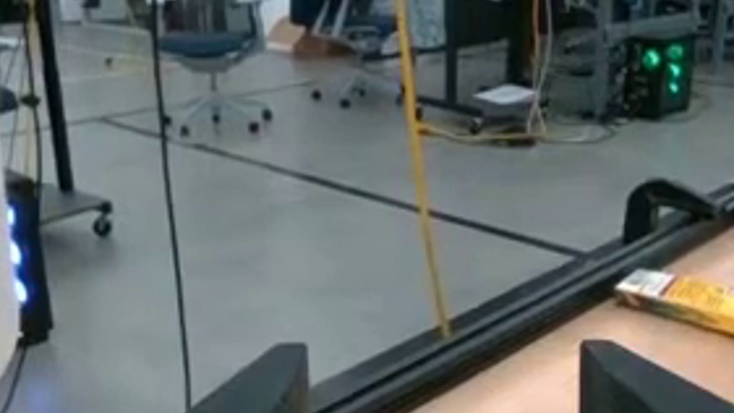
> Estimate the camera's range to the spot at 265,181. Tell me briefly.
Seen from the camera, the spot at 265,181 lies at a depth of 379 cm.
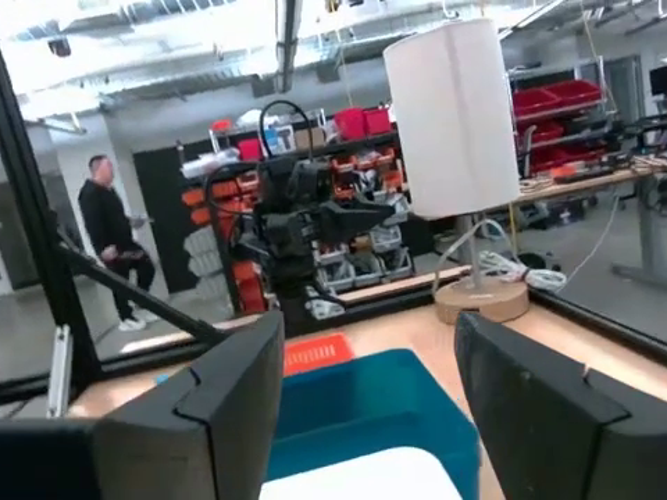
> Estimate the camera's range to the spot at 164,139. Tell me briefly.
Seen from the camera, the spot at 164,139 lies at a depth of 472 cm.
